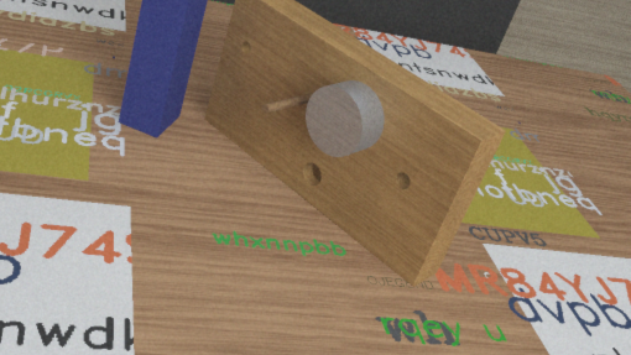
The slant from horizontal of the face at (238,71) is 90 degrees.
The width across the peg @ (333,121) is 1.5 inches.
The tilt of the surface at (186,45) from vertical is 0 degrees.
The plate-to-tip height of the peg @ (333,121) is 0.7 inches.
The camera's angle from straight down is 59 degrees.
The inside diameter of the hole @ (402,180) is 0.4 inches.
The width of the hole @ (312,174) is 0.5 inches.
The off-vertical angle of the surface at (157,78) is 0 degrees.
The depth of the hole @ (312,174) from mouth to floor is 0.3 inches.
